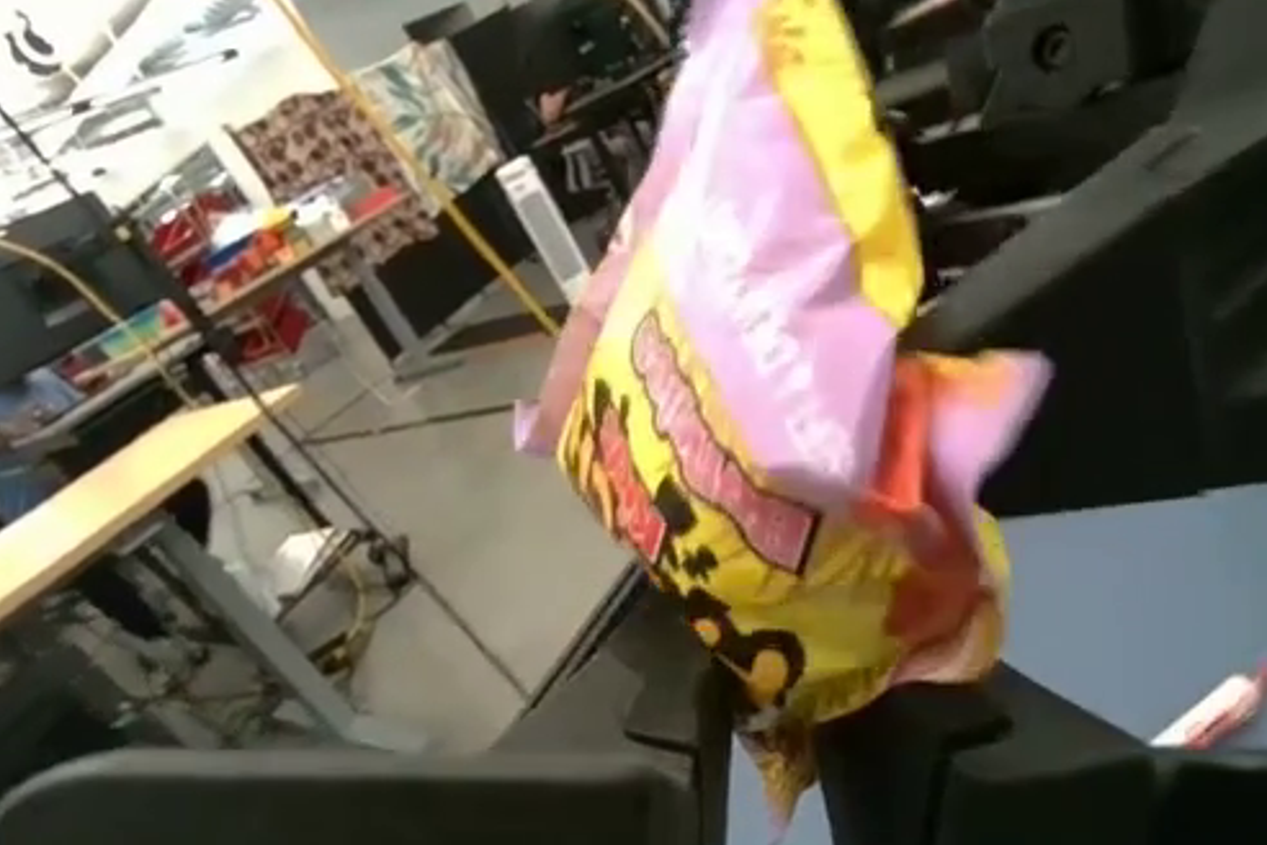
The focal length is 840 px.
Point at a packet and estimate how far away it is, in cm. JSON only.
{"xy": [773, 452], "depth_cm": 6.1}
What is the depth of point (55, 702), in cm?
201.2
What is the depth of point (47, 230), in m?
2.349
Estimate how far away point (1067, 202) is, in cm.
7.9
